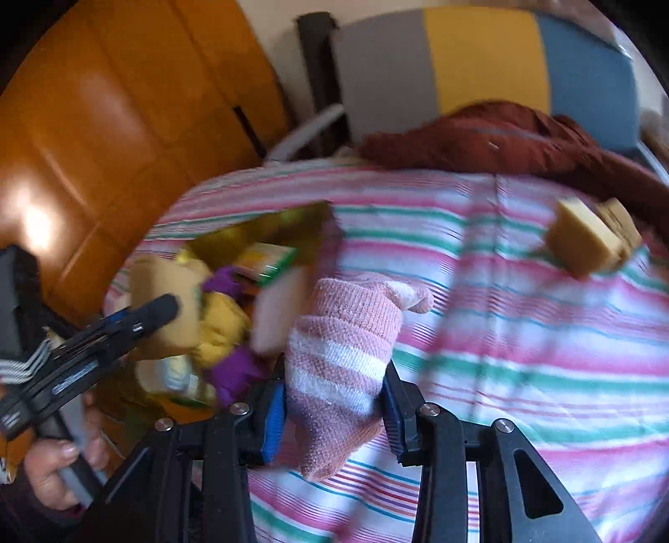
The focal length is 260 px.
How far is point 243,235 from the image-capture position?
34.6 centimetres

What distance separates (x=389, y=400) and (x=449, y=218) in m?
0.257

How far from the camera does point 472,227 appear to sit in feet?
0.846

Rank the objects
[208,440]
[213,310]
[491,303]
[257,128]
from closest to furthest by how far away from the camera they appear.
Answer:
[208,440]
[491,303]
[213,310]
[257,128]

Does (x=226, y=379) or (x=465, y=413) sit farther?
(x=226, y=379)

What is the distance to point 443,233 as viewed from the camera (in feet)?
0.874

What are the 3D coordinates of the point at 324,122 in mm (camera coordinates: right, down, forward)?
(-32, -593, 753)

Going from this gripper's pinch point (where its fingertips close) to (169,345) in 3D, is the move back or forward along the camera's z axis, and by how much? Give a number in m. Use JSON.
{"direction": "forward", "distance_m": 0.029}

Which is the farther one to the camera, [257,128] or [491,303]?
[257,128]

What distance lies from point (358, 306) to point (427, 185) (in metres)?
0.290

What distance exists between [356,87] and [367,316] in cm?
97.9

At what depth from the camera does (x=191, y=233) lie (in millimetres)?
495

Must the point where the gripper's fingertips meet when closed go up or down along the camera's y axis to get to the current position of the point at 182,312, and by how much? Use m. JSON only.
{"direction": "up", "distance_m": 0.021}

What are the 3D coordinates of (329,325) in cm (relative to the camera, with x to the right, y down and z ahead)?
(-0.1, 1.2, 9.6)

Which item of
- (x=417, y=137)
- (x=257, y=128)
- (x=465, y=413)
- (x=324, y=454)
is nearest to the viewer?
(x=324, y=454)

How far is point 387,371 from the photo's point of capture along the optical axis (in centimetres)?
10.0

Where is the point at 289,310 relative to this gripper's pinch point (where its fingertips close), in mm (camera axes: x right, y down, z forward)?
(-43, -20, 113)

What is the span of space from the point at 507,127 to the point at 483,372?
1.098 ft

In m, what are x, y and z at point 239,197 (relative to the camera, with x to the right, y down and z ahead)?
(-0.205, -0.207, 0.506)

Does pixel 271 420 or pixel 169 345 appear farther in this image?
pixel 169 345

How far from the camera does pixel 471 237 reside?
9.93 inches

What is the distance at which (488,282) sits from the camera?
0.691ft

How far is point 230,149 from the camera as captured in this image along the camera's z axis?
960mm

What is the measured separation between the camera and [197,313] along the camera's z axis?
191 millimetres

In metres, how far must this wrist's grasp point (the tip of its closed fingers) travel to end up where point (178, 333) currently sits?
0.123

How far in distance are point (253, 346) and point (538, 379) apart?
0.255 m

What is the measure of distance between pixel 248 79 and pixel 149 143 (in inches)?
23.80
